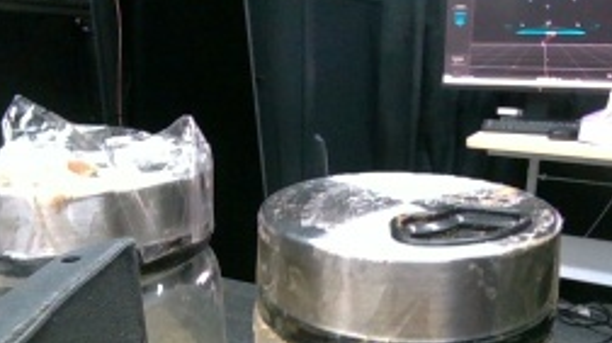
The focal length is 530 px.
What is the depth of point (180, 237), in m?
0.118
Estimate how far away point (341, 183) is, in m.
0.109
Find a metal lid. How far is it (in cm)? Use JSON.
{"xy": [409, 259], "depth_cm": 7.3}
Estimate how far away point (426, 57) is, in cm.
197.6
